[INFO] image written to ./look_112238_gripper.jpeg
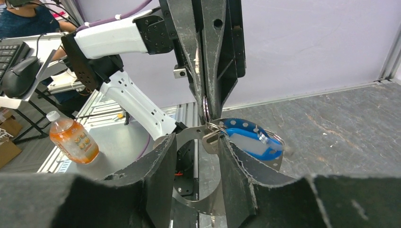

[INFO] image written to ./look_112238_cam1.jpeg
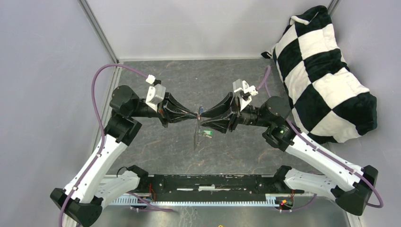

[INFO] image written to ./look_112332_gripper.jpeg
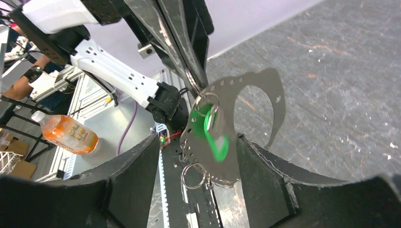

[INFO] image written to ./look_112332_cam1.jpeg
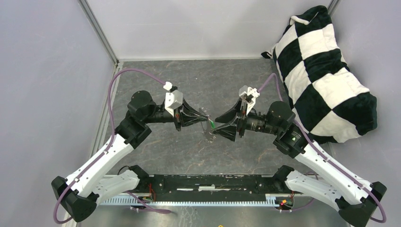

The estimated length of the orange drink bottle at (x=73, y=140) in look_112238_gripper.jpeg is 19.1 cm.
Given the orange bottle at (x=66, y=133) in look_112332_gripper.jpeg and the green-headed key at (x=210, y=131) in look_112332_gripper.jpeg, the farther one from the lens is the orange bottle.
